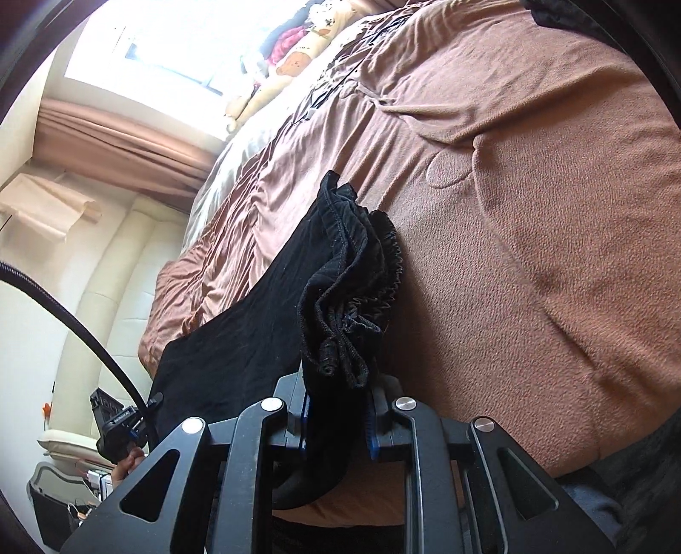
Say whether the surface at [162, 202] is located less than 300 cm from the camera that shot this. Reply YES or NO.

YES

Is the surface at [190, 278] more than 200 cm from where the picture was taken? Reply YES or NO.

NO

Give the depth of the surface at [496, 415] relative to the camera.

around 11 cm

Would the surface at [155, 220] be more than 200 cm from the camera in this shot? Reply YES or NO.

NO

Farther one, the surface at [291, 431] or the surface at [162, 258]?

the surface at [162, 258]

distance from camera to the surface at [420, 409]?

around 8 cm

